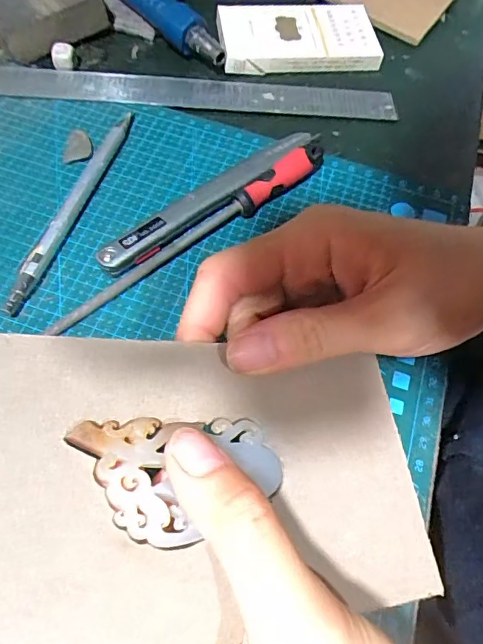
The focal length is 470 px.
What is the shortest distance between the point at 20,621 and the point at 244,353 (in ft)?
0.31

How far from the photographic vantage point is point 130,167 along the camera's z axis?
0.27m

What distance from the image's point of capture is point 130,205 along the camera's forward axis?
25.4 cm

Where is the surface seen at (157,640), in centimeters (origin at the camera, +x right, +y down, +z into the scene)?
(-2.1, 8.1, 11.9)

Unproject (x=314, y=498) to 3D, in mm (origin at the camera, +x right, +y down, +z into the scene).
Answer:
(24, 58, 155)

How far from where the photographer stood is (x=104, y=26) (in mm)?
319

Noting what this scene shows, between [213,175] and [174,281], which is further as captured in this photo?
[213,175]

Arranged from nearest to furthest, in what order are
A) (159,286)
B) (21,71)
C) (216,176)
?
1. (159,286)
2. (216,176)
3. (21,71)

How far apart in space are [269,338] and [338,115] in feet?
0.65

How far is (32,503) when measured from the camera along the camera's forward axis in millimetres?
120

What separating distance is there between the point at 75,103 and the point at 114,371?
0.22 metres

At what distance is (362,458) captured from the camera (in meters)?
0.17

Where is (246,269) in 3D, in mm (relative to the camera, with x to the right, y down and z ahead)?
(2, -18, 166)

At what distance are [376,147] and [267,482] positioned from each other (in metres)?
0.22

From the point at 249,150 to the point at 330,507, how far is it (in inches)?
8.04

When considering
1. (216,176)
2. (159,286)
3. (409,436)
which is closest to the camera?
(409,436)

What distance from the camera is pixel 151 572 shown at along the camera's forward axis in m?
0.12

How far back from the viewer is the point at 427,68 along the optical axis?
0.32m

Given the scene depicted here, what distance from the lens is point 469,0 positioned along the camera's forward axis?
358 millimetres

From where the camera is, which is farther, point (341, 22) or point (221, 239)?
point (341, 22)

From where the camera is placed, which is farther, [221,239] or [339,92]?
[339,92]

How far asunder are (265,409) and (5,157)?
215mm

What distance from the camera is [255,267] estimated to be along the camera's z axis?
16.6 cm
